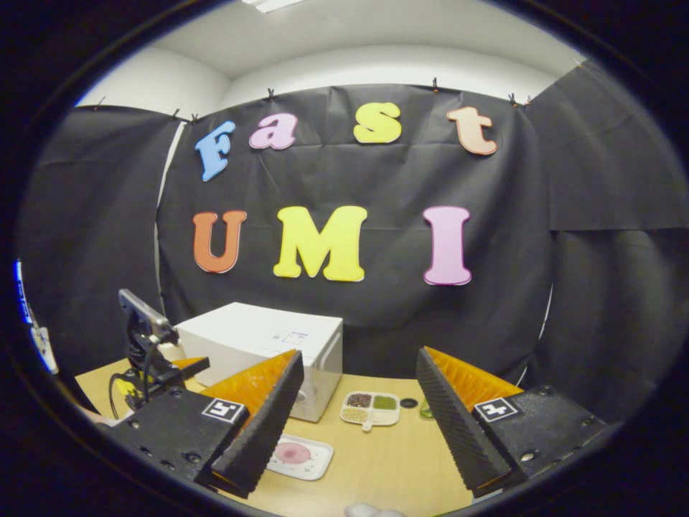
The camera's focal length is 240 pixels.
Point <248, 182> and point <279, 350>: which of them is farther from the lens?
The more distant is point <248, 182>.
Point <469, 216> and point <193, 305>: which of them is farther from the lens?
The more distant is point <193, 305>.
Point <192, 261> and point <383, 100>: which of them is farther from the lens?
The more distant is point <192, 261>.
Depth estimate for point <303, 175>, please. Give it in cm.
Roughly 83 cm.
